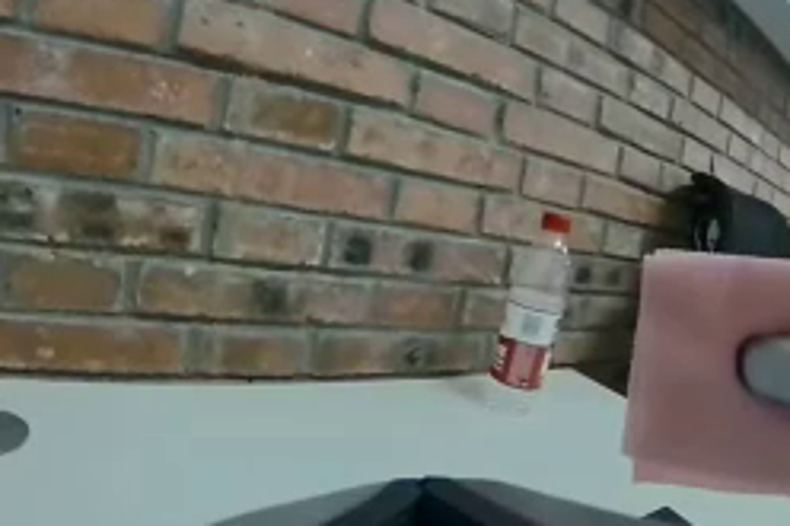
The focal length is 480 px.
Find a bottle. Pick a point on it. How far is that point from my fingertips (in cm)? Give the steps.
Where the fingertips would meet: pixel (442, 472), depth: about 11.0 cm
Bottle: pixel (539, 272), depth: about 49.9 cm
Forward = object depth - fingertip depth = 49.9 - 11.0 = 38.9 cm
Right of the fingertips: about 13.0 cm
Down from the fingertips: about -3.1 cm
Distance = sqrt(forward^2 + right^2 + down^2) = sqrt(38.9^2 + 13.0^2 + (-3.1)^2) = 41.1 cm
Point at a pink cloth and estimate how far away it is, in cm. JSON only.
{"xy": [696, 425], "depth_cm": 17.8}
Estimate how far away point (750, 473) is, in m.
0.17
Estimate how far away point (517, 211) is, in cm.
60.3
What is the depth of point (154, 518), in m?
0.26
